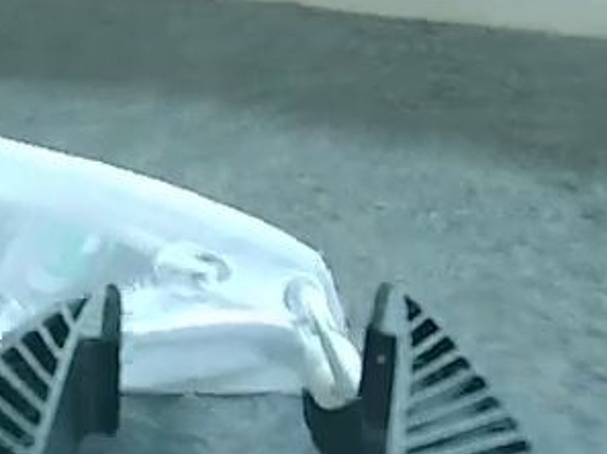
Which one is farther, camera-wise: the spot at pixel [540, 279] or the spot at pixel [372, 95]? Tell me briefly.
=> The spot at pixel [372, 95] is the more distant one.
Find the distance between the spot at pixel [336, 50] and the camera. Tell me briefly.
=> Estimated at 50.9 centimetres.
Of the spot at pixel [524, 223] and the spot at pixel [354, 58], which is a longer way from the camera? Tell me briefly.
=> the spot at pixel [354, 58]
Which one's nearer, the spot at pixel [489, 103] or the spot at pixel [526, 342]? Tell me briefly.
=> The nearer one is the spot at pixel [526, 342].
